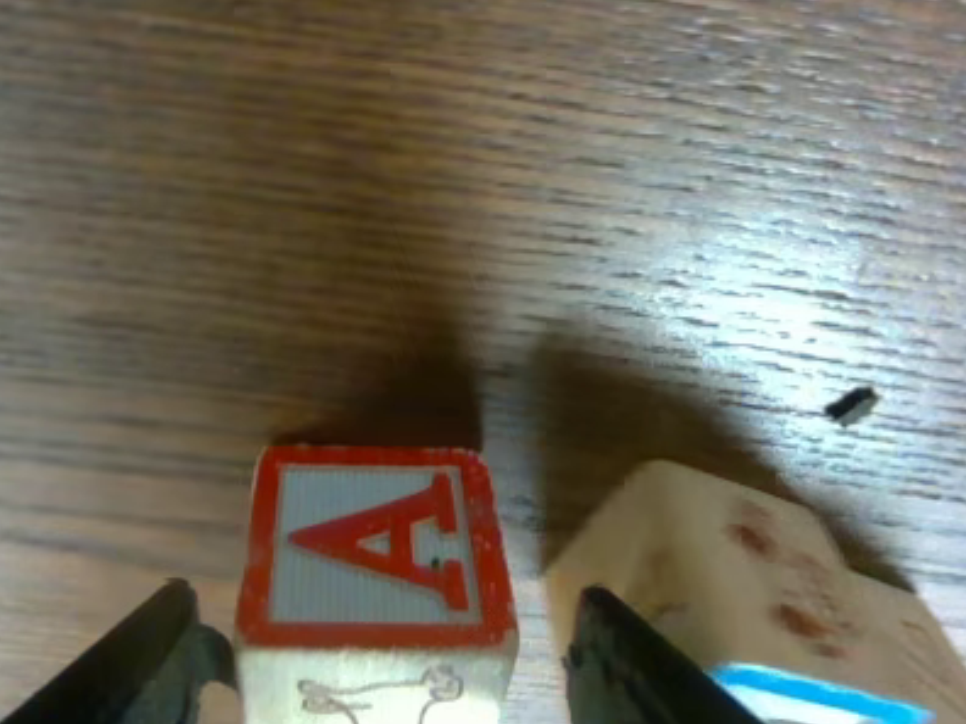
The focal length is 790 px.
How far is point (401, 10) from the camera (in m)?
0.072
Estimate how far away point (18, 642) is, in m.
0.129
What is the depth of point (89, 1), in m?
0.070
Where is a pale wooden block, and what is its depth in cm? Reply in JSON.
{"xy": [376, 639], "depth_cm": 8.1}
